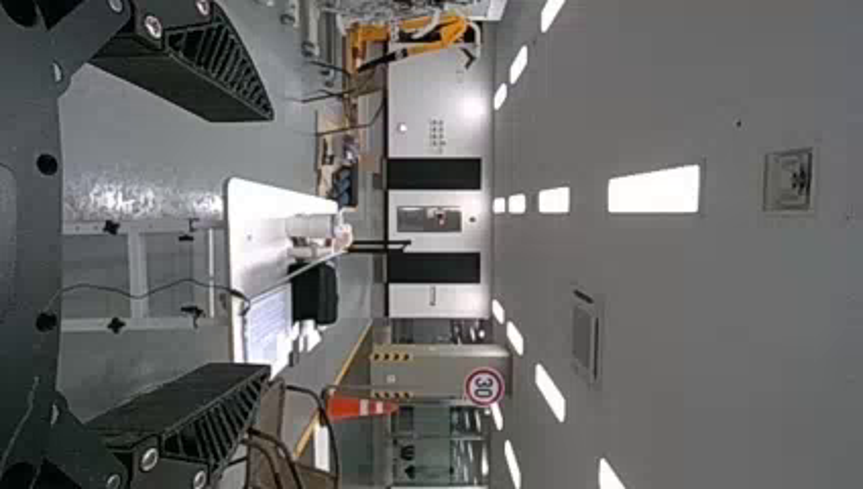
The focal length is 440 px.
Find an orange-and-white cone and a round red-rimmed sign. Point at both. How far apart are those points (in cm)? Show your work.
Orange-and-white cone: pixel (355, 408), depth ≈ 473.0 cm
Round red-rimmed sign: pixel (483, 388), depth ≈ 519.6 cm
Gap across the image ≈ 143.4 cm
Depth gap = 519.6 - 473.0 = 46.6 cm
Straight-line distance = √(gap across the image² + depth gap²) = √(143.4² + 46.6²) = 150.8 cm
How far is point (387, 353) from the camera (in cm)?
767.8
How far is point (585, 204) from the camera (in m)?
4.18
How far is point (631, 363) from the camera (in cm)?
323.6
